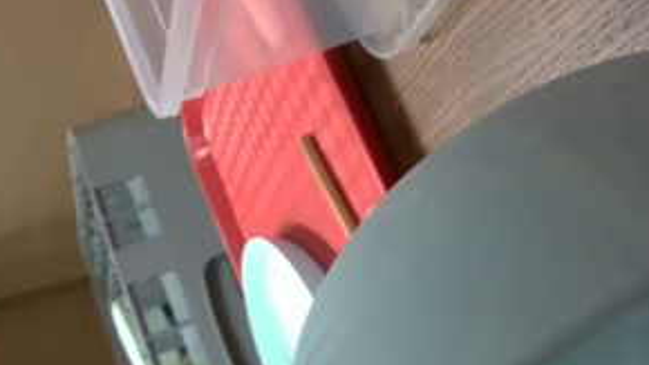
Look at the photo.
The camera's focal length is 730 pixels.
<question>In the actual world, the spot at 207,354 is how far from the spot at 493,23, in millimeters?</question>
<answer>roughly 463 mm</answer>
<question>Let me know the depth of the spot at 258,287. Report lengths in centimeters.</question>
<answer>roughly 54.6 cm</answer>
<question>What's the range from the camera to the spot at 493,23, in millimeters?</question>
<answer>roughly 247 mm</answer>
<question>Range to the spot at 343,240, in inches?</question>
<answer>roughly 16.2 in</answer>
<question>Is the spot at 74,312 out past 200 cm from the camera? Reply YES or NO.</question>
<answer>NO</answer>
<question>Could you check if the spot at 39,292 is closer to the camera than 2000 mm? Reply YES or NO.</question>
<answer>YES</answer>
